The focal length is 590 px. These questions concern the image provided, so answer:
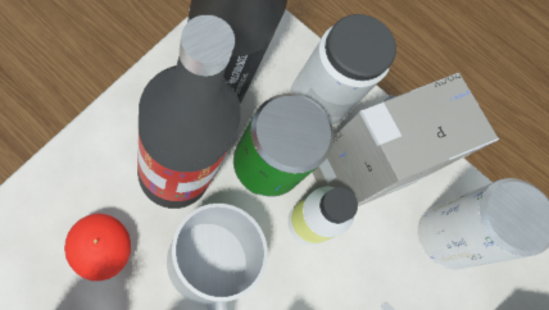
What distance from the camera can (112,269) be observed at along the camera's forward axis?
20.60 inches

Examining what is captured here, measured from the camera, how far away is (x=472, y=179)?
678 mm

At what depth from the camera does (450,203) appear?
1.970ft

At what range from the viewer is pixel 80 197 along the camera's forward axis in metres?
0.577

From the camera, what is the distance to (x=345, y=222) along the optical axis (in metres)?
0.545

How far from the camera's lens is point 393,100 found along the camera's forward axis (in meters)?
0.499

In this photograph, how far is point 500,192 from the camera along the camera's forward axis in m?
0.541

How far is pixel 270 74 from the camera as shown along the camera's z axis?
0.661m

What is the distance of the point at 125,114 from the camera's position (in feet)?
2.005

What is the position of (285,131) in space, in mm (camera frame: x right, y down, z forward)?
(8, -21, 527)

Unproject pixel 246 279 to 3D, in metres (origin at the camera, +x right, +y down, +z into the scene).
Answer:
(-0.027, 0.115, 0.557)
